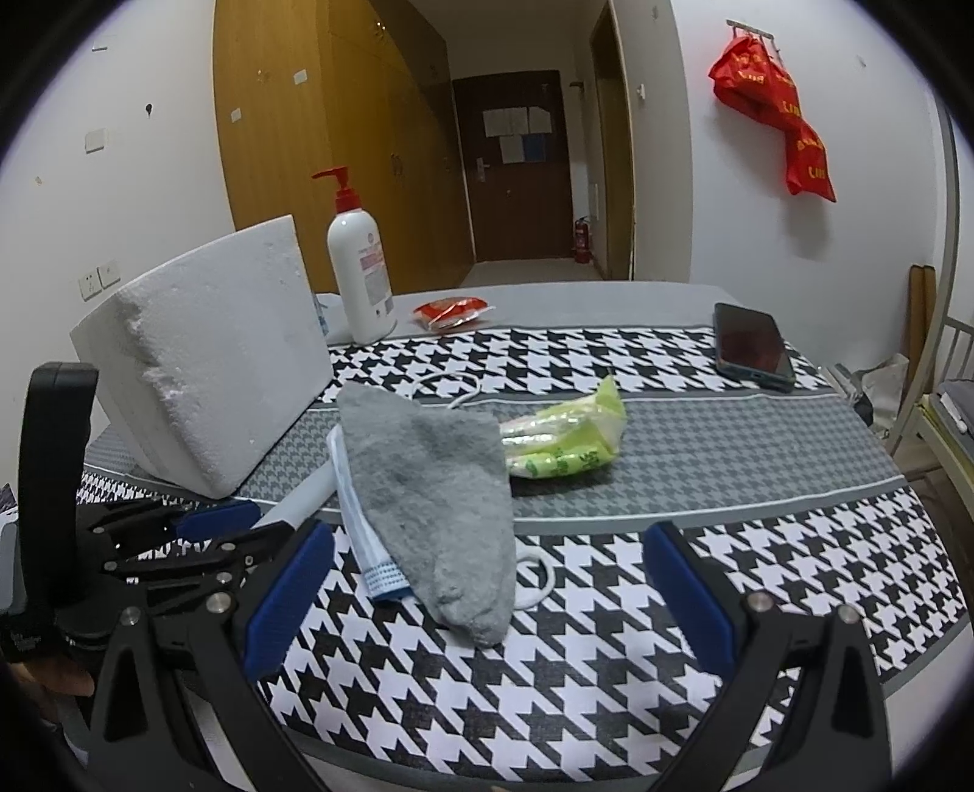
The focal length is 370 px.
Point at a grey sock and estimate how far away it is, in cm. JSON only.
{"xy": [431, 482], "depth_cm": 17.5}
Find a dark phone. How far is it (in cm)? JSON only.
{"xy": [752, 350], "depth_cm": 27.3}
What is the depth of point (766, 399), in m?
0.233
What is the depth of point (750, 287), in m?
1.064
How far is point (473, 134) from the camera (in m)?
2.899
